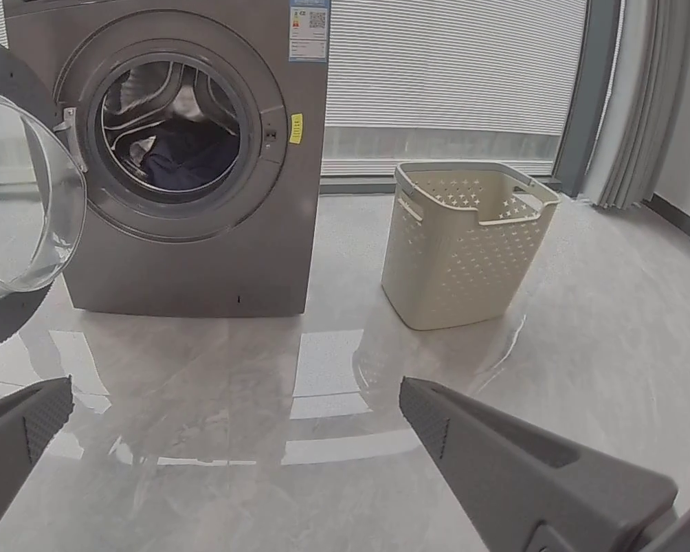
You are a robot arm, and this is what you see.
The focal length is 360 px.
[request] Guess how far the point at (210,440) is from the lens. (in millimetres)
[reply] That's 614 millimetres.
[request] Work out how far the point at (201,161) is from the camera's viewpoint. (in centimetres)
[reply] Depth: 73.6 centimetres.
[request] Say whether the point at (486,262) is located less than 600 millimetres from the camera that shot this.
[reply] no
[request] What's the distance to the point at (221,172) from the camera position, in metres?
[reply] Looks like 0.761 metres.
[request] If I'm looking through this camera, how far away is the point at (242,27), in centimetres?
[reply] 46.4 centimetres from the camera.
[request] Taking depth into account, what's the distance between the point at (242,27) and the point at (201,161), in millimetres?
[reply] Estimated: 352 millimetres.
